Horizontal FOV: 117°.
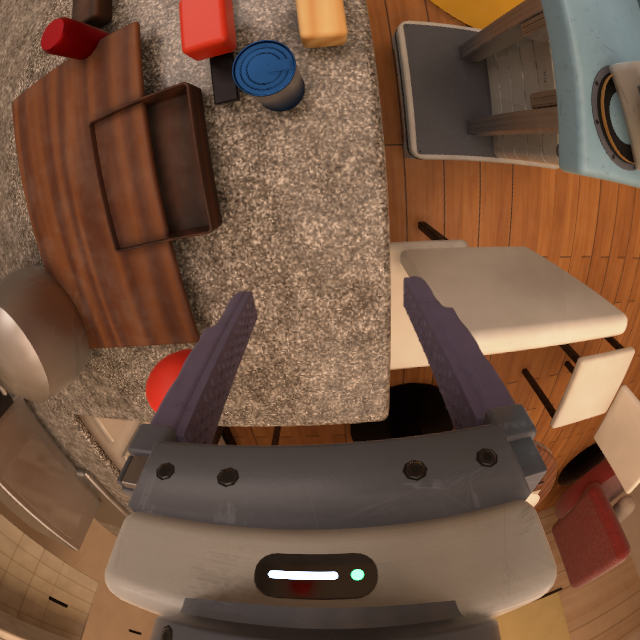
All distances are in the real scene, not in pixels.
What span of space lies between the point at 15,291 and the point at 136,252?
270 mm

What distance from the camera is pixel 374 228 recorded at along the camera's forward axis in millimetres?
445

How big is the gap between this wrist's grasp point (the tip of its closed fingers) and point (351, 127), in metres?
0.328

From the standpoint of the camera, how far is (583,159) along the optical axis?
0.222 metres

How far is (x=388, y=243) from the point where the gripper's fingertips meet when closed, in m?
0.329

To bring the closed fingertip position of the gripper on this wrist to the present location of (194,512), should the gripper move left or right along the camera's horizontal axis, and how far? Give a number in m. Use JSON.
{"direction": "left", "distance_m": 0.028}

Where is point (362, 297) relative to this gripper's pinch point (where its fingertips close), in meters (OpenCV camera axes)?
(0.064, -0.024, 0.333)

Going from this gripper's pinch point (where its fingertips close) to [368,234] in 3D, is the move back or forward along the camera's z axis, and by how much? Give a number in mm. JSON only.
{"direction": "forward", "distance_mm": 282}

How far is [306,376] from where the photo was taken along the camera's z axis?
0.585 meters

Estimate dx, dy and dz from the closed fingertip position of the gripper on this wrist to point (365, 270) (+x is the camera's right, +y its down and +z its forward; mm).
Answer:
(66, -65, 310)

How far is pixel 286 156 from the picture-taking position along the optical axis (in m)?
0.397

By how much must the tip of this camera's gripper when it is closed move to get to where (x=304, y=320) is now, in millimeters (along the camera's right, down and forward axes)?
(-31, 13, 357)

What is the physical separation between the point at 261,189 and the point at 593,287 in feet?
6.589

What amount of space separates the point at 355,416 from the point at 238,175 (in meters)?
0.508

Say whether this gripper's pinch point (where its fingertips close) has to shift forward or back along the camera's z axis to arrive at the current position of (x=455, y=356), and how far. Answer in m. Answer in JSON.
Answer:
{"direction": "back", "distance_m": 0.070}

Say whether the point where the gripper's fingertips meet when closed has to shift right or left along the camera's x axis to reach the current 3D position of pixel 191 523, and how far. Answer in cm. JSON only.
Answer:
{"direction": "left", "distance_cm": 2.9}

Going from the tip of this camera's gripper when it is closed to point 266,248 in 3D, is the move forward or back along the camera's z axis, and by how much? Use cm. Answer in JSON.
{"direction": "forward", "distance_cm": 29.8}

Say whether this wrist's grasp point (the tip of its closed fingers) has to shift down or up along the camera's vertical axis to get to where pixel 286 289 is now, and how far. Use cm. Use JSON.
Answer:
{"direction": "up", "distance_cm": 3.7}

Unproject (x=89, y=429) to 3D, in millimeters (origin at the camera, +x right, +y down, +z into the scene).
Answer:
(-798, 379, 831)

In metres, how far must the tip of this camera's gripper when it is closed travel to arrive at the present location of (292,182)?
0.311
